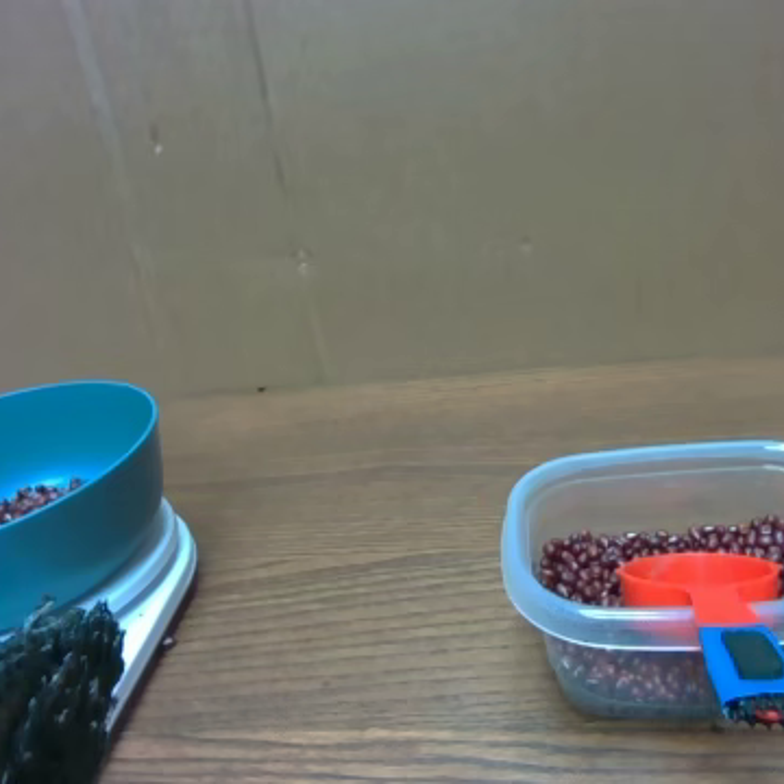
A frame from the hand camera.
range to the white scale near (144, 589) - 36.6 centimeters
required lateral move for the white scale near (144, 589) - left
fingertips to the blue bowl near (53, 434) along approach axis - 30.7 centimeters
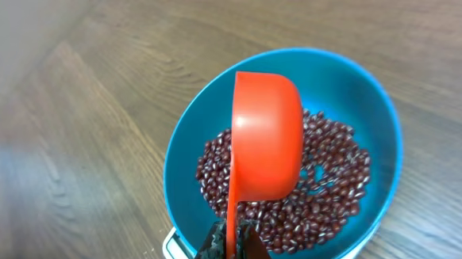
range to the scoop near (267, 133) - 10.1 centimeters
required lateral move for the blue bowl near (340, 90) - right
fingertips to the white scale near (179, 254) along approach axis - 12.1 centimeters
